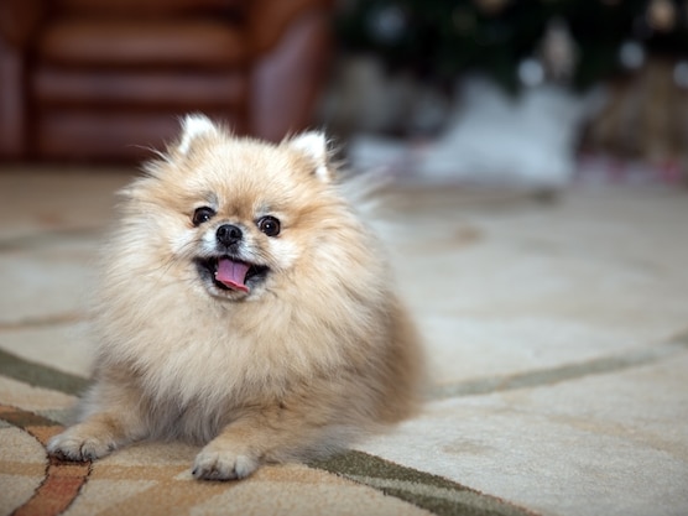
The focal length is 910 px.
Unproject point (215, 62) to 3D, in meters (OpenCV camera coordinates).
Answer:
(-0.64, -0.98, 4.57)

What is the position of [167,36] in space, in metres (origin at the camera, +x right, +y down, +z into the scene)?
(-0.89, -1.11, 4.57)

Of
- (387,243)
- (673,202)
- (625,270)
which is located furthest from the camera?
(673,202)

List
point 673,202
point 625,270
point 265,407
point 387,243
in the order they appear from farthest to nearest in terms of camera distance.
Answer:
1. point 673,202
2. point 625,270
3. point 387,243
4. point 265,407

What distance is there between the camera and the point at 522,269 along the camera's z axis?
2.87m

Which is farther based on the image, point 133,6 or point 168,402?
point 133,6

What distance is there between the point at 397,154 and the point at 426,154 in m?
0.16

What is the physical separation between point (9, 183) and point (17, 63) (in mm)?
833

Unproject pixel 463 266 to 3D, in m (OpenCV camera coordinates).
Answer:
(0.38, 0.03, 2.86)

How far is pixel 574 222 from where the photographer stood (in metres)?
3.75

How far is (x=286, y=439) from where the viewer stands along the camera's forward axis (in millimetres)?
1289

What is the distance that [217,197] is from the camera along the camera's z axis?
1404 millimetres

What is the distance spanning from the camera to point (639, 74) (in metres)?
5.14

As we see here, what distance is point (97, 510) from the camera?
110 cm

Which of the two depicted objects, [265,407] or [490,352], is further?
[490,352]

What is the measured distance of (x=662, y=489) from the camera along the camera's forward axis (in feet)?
4.06

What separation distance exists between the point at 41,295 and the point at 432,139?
338cm

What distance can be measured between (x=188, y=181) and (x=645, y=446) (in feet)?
2.72

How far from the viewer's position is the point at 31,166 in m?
4.66

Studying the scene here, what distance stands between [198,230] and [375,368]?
36 centimetres

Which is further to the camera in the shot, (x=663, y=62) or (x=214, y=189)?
(x=663, y=62)

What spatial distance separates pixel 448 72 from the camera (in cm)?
490

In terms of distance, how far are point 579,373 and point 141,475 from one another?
964mm
